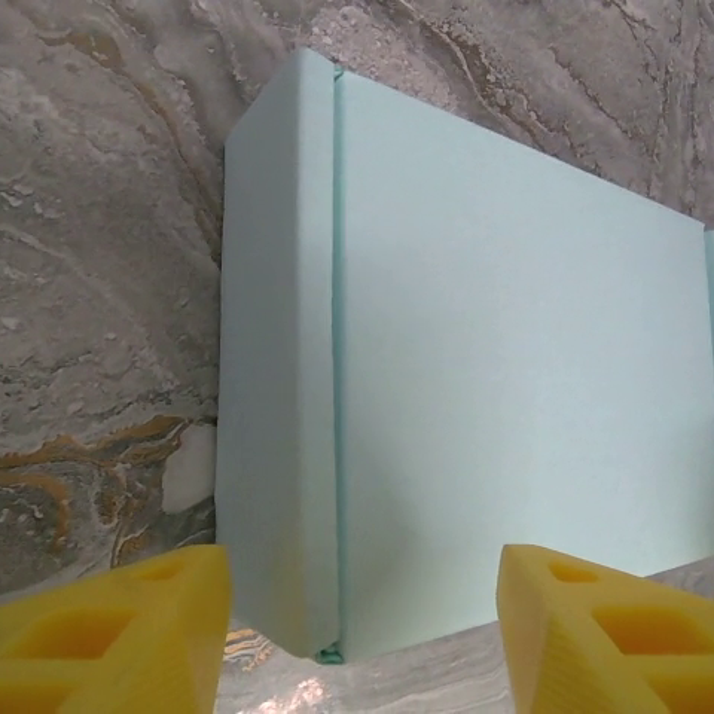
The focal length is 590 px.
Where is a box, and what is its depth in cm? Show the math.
Pixel: (527, 402)
Opposite edges: (460, 119), (481, 624)
Span in the image = √((481 - 460)² + (624 - 119)²) = 505 px
Actual span ≈ 10.3 cm
Distance from the camera = focal length × actual span / span in the image = 590 × 10.3 / 505 = 12.0 cm
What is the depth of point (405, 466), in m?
0.107
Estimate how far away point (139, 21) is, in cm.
12.5
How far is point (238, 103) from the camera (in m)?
0.138
